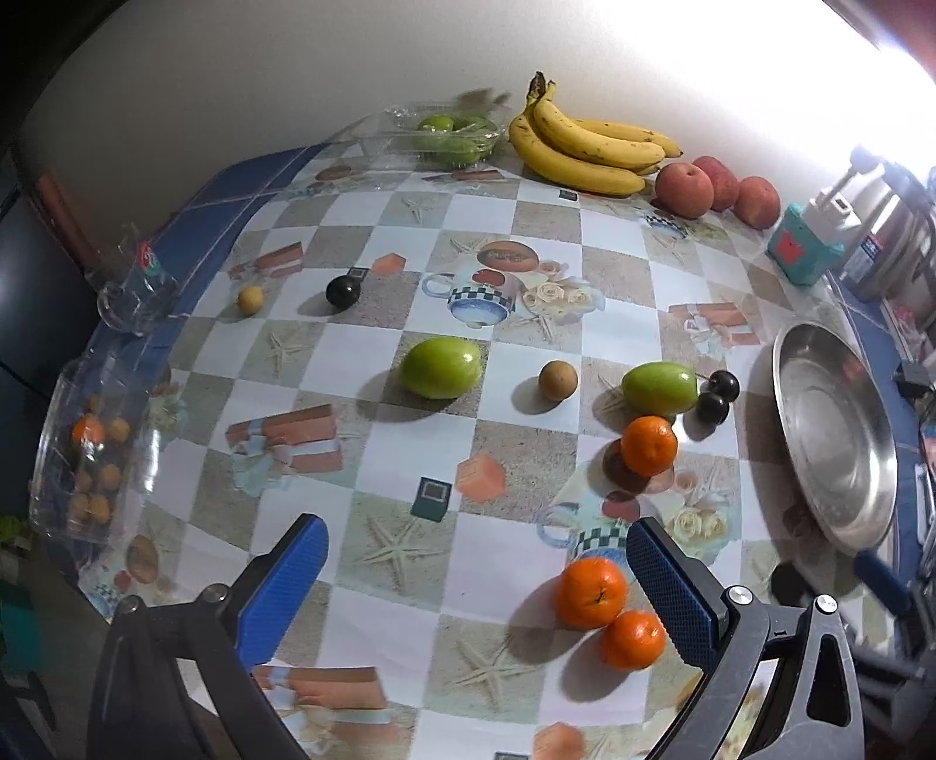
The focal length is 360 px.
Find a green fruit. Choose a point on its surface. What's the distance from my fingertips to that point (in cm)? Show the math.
Where the fingertips would meet: pixel (473, 505), depth ~ 13.1 cm
Green fruit: pixel (440, 368), depth ~ 21.1 cm
Ahead = object depth - fingertip depth = 21.1 - 13.1 = 8.0 cm
Right of the fingertips ~ -2.0 cm
Down from the fingertips ~ -6.1 cm
Total distance = sqrt(ahead**2 + right**2 + down**2) = sqrt(8.0**2 + (-2.0)**2 + (-6.1)**2) = 10.3 cm
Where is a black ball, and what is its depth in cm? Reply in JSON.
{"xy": [343, 291], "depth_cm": 25.6}
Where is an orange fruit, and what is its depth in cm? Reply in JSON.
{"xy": [648, 442], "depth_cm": 19.1}
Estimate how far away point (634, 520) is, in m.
0.200
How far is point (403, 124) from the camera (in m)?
0.385
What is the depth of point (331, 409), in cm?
23.4
